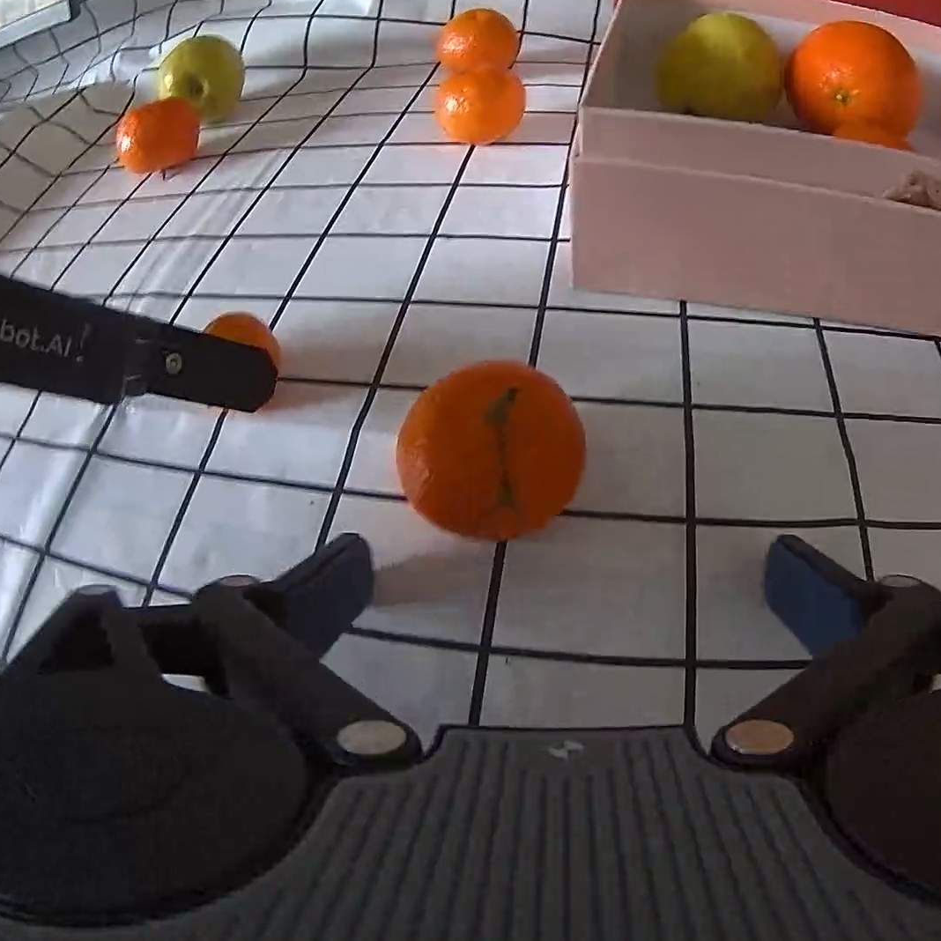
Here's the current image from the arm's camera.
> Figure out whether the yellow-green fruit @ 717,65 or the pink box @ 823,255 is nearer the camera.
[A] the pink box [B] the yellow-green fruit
[A]
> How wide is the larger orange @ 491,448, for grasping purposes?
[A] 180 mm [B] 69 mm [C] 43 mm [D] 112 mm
[C]
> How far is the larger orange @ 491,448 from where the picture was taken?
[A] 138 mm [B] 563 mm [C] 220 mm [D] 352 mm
[A]
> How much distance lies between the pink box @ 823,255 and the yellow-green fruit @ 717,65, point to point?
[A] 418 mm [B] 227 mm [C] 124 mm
[C]
